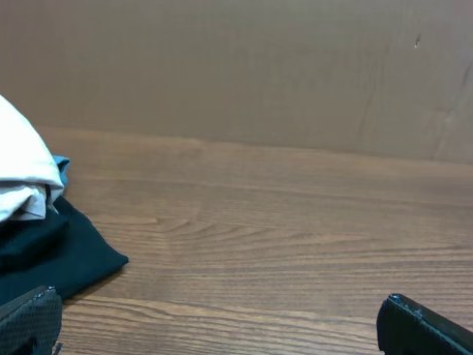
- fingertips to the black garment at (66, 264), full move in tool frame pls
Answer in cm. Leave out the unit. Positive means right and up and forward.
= [-13.4, -11.4, 15.9]
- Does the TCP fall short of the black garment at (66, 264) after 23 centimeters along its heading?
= no
